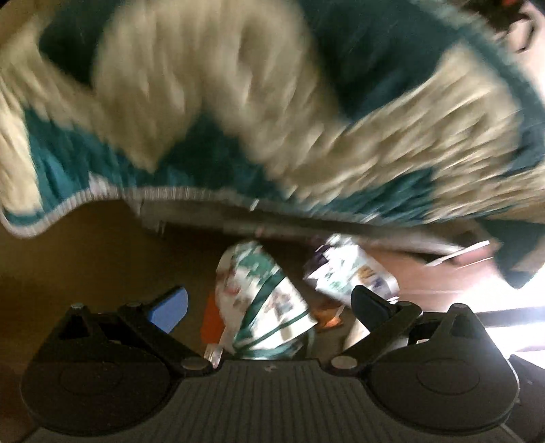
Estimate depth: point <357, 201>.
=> 190 millimetres.
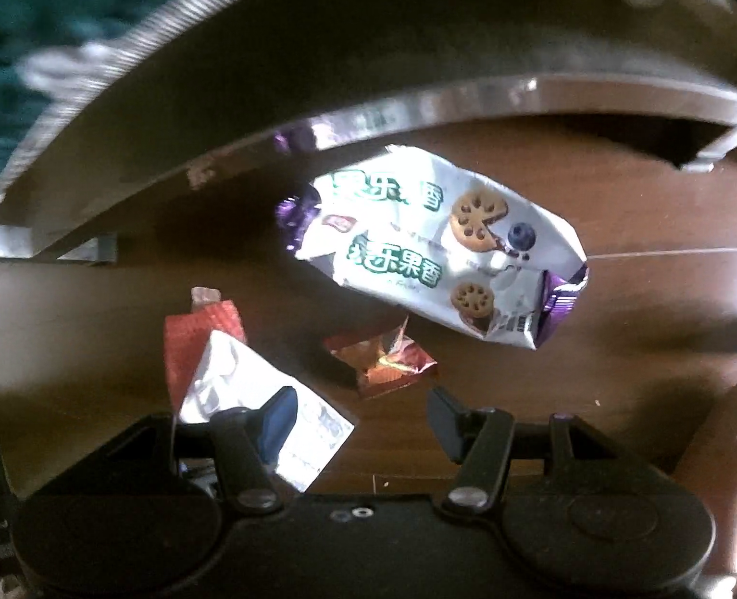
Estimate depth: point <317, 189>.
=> 187 millimetres.
